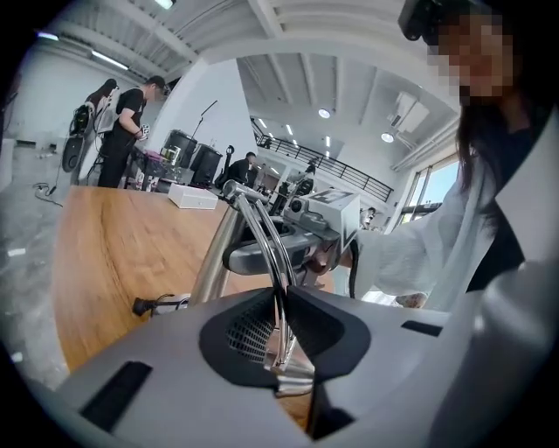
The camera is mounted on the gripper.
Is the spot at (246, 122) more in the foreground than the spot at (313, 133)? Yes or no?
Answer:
yes
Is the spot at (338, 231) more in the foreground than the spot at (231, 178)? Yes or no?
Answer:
yes
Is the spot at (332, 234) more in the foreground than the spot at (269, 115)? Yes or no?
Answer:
yes
